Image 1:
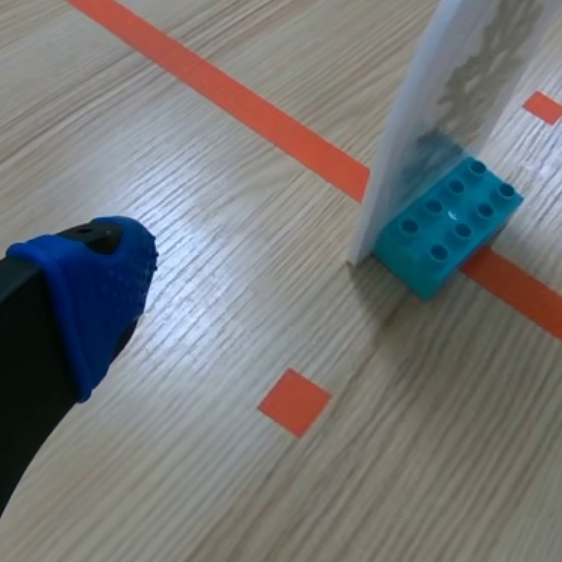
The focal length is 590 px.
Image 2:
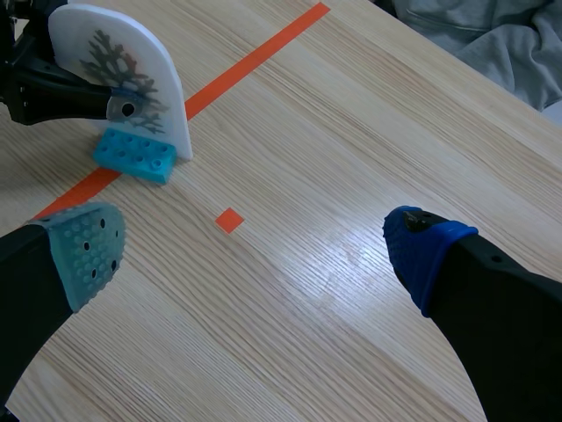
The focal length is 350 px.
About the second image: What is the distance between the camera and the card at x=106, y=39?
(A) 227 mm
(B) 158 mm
(A)
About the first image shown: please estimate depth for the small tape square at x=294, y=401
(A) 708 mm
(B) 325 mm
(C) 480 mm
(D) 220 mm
(D)
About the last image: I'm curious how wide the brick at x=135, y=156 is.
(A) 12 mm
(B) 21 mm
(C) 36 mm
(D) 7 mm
(C)
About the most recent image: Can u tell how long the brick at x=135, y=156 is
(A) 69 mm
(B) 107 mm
(A)
